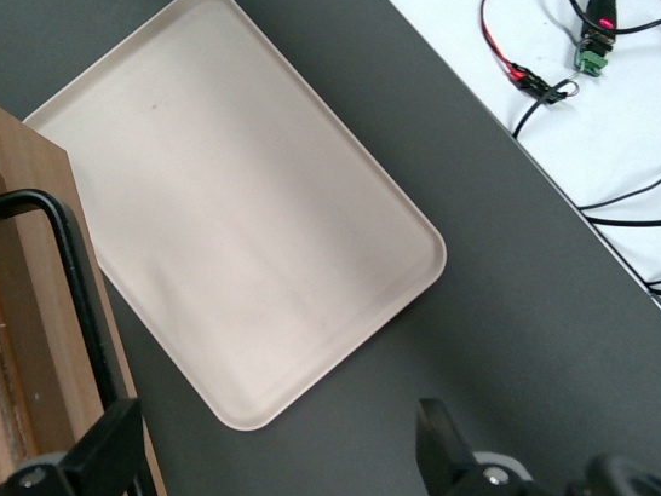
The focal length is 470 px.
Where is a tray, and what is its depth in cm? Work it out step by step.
Location: (253, 234)
Opposite edges: (101, 58), (350, 351)
Apparent span = sqrt((350 - 101)^2 + (351 - 58)^2) = 385 px
Actual span ≈ 39.5 cm
Distance from the camera = focal length * actual span / apparent span = 470 * 39.5 / 385 = 48.2 cm
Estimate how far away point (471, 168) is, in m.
0.468
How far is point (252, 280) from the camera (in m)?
0.461
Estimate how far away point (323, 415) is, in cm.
44.6
